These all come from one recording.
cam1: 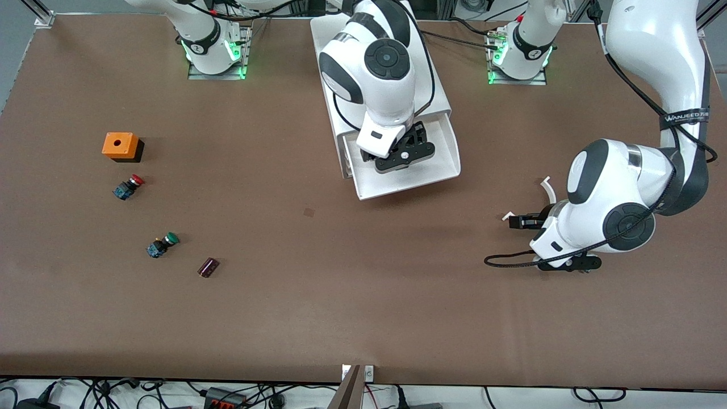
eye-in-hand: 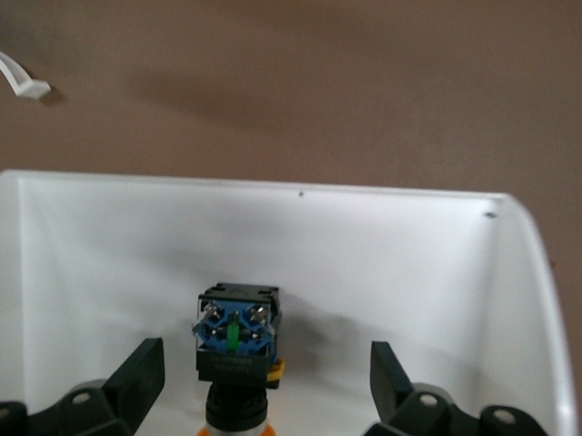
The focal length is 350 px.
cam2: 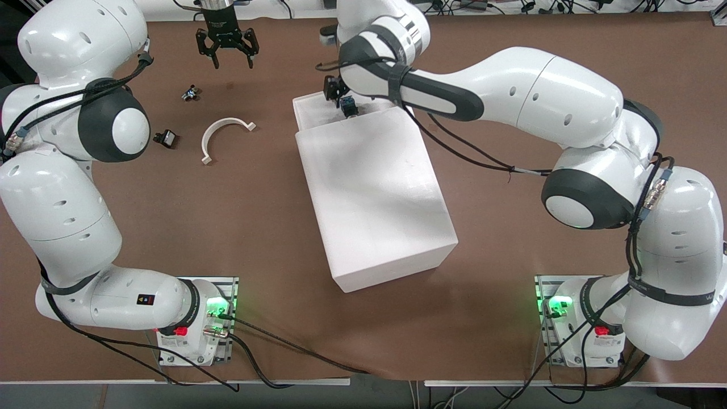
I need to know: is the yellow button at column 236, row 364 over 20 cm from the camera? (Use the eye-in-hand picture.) No.
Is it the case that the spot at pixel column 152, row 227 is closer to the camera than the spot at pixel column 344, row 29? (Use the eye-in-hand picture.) Yes.
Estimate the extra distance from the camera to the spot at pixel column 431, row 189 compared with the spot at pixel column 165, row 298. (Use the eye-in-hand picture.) 16.9 cm.
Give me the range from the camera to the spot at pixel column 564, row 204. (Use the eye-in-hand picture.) 35.9 cm.
